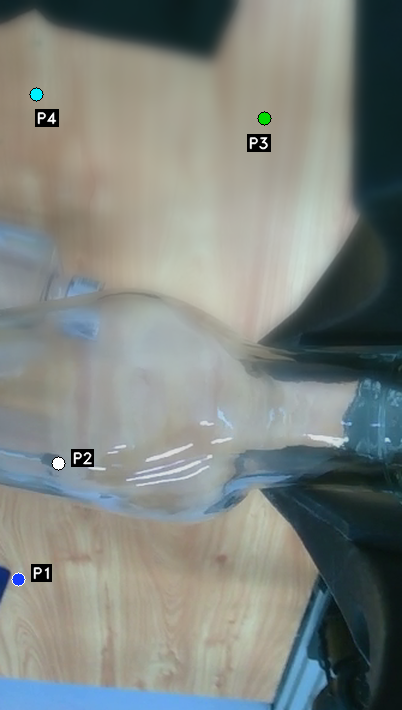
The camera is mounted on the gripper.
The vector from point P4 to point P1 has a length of 0.54 m.
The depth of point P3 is 0.34 m.
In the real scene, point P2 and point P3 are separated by 0.30 m, point to point.
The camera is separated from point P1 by 0.62 m.
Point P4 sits 0.34 m from the camera.
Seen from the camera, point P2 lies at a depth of 0.11 m.
